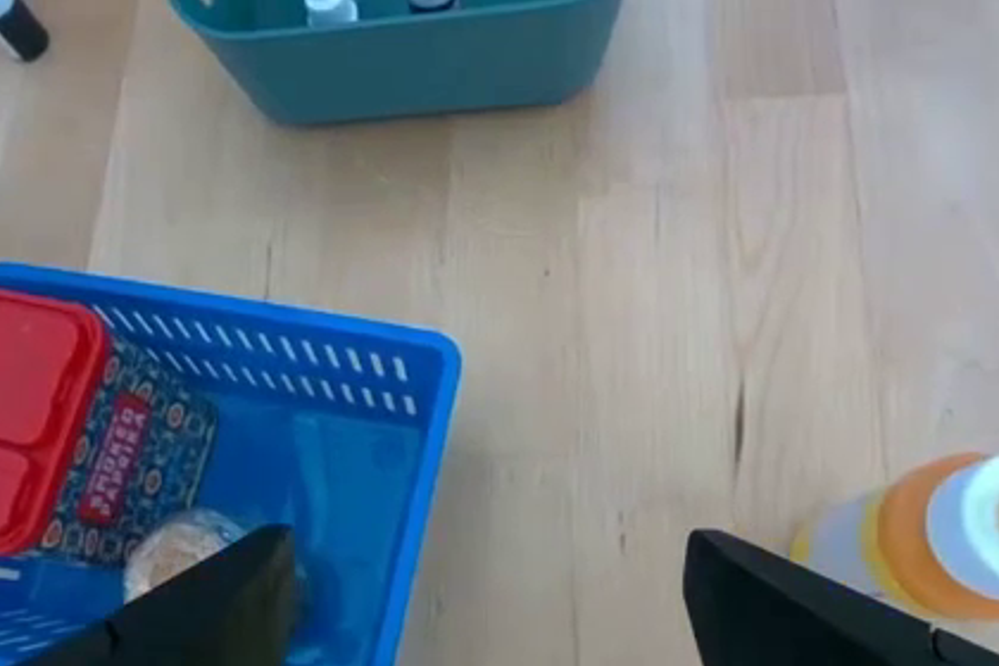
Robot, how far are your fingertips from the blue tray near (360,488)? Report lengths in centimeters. Looks like 15.1 cm.
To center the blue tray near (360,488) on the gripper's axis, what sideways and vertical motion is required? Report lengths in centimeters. It's 2.9 cm left and 5.2 cm down in the gripper's frame.
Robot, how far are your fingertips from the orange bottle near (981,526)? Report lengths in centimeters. Looks like 10.1 cm.
